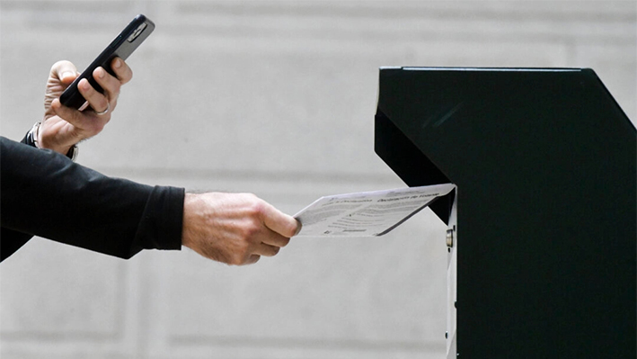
Q1. Compute the depth of the smartphone at (108, 57) in camera coordinates. Tell me briefly.
A1. About 4.6 feet from the camera.

Q2. Compute the depth of the surface at (95, 147) in camera coordinates. Tell me briefly.
A2. About 6.9 feet from the camera.

Q3. Compute the depth of the surface at (365, 61) in camera coordinates. Tell me briefly.
A3. About 6.9 feet from the camera.

Q4. Compute the depth of the surface at (526, 93) in camera coordinates. Tell me briefly.
A4. About 3.6 feet from the camera.

Q5. Compute the depth of the surface at (433, 119) in camera coordinates. Tell me briefly.
A5. About 3.6 feet from the camera.

Q6. Determine the distance from the smartphone at (108, 57) to the surface at (433, 119). Answer in a sentence.
A6. I get 1.6 feet.

